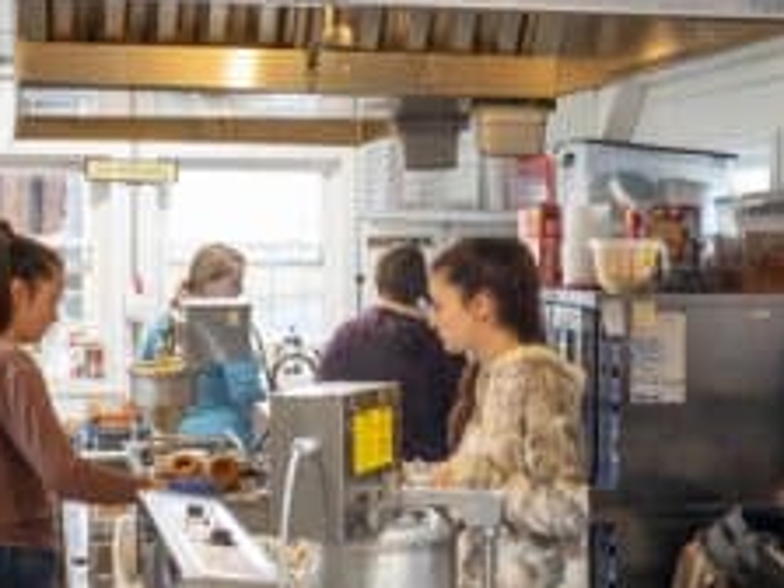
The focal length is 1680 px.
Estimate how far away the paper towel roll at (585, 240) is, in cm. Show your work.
Opposite edges: (590, 202), (590, 286)
Actual size ≈ 26.7 cm
Apparent size = 286 - 202 = 84 px
Depth = focal length * actual size / apparent size = 1680 * 26.7 / 84 = 534.0 cm
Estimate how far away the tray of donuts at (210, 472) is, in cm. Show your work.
Opposite edges: (146, 467), (260, 478)
Actual size ≈ 24.1 cm
Apparent size = sqrt((260 - 146)^2 + (478 - 467)^2) = 115 px
Depth = focal length * actual size / apparent size = 1680 * 24.1 / 115 = 352.1 cm
